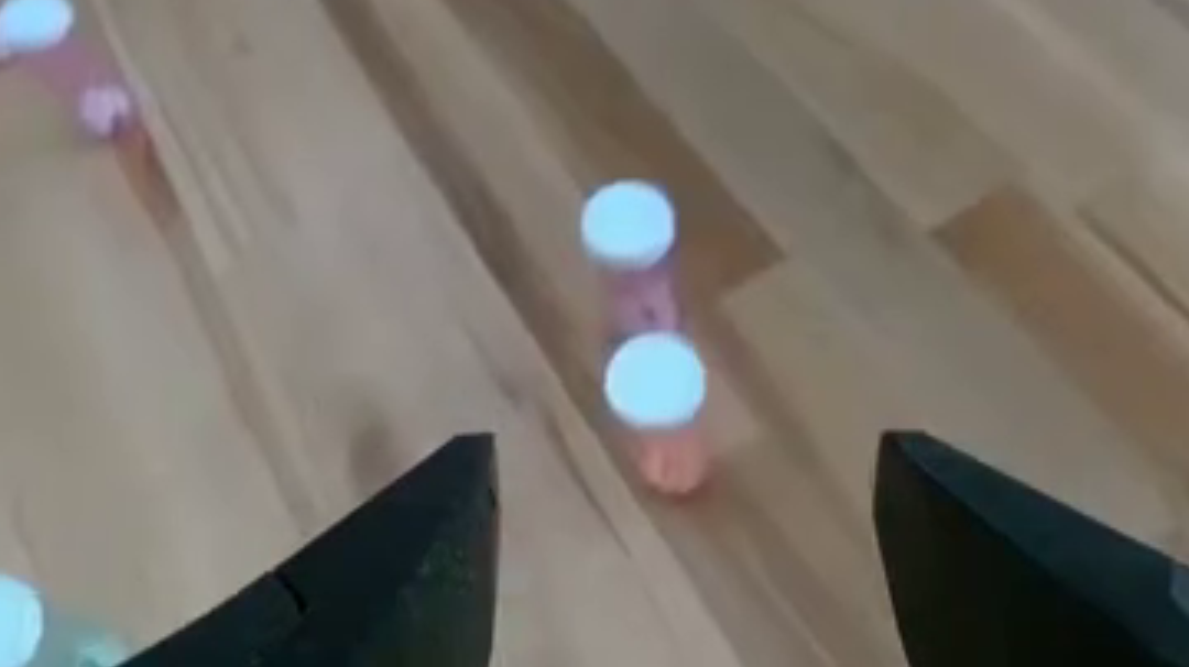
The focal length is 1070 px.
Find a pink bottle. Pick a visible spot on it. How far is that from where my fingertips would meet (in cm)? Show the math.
Where the fingertips would meet: pixel (707, 472), depth ≈ 10.9 cm
Pink bottle: pixel (658, 371), depth ≈ 28.3 cm
Ahead = object depth − fingertip depth = 28.3 − 10.9 = 17.4 cm
Right of the fingertips ≈ 0.4 cm
Down from the fingertips ≈ 0.3 cm
Total distance = √(ahead² + right² + down²) = √(17.4² + 0.4² + 0.3²) = 17.4 cm
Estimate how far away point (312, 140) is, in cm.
42.7
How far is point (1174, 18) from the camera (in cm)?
40.1
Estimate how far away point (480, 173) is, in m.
0.41
